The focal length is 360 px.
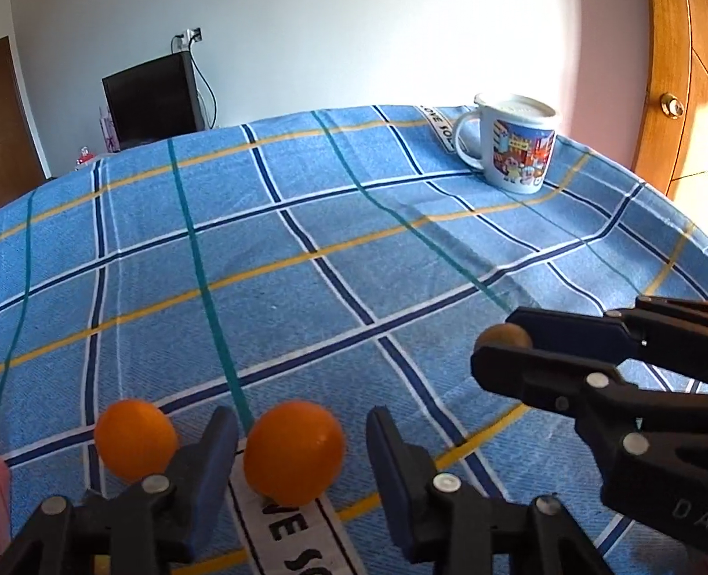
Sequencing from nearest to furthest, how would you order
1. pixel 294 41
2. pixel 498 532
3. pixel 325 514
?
pixel 498 532, pixel 325 514, pixel 294 41

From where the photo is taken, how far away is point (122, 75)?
1.276 meters

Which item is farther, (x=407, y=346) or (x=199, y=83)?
(x=199, y=83)

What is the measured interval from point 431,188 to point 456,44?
34.56 inches

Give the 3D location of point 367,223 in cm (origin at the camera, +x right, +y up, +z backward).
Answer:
(1.1, 5.0, -27.3)

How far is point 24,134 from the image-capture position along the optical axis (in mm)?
2364

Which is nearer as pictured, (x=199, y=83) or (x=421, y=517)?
(x=421, y=517)

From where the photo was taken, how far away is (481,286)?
0.705ft

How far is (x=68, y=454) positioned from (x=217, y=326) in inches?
4.26

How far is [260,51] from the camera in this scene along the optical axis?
3.778 ft

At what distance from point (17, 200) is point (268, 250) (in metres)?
0.283

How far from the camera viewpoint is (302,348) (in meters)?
0.175

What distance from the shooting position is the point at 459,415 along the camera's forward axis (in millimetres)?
147

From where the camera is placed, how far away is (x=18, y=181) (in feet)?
8.133

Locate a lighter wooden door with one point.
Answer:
(694, 58)

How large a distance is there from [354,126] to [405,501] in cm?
36.4

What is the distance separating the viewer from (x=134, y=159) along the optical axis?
276 mm

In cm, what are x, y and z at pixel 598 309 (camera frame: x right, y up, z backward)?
(17.2, -1.0, -20.4)
